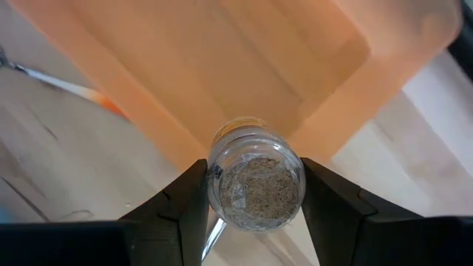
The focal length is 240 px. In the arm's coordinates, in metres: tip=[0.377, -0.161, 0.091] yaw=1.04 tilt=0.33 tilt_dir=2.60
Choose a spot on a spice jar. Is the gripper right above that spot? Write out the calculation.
Spice jar: at (257, 184)
Going straight down, the gripper lands at: (258, 171)
Offset right in the picture ≈ -0.002 m
Offset up in the picture ≈ 0.000 m
Picture right, in the arm's axes = (cos(yaw), sin(yaw)) = (cos(1.04), sin(1.04)) = (0.506, 0.862)
Picture up, in the arm's axes = (-sin(yaw), cos(yaw)) = (-0.862, 0.506)
Move = offset right · picture right + offset up · picture up = -0.002 · (0.506, 0.862) + 0.000 · (-0.862, 0.506) = (-0.001, -0.002) m
Goal = tip + move = (0.377, -0.161) + (-0.001, -0.002) = (0.376, -0.163) m
Length of the move = √((-0.001)² + (-0.002)²) = 0.002 m
Lined up (within 0.02 m)? 0.002 < 0.02, so yes
